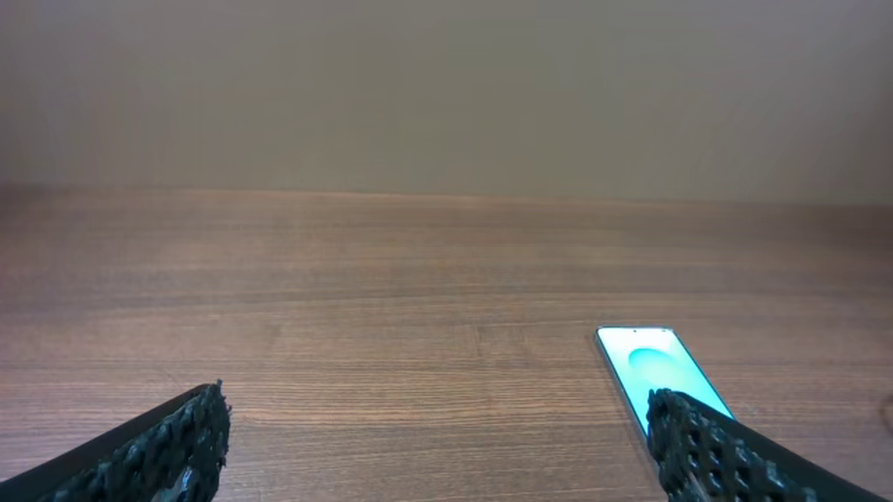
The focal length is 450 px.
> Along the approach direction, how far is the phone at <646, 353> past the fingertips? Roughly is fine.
0.22m.
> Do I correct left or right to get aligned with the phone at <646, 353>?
Right.
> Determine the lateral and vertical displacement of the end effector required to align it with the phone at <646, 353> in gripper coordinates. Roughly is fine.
Right: 0.16m; down: 0.16m.
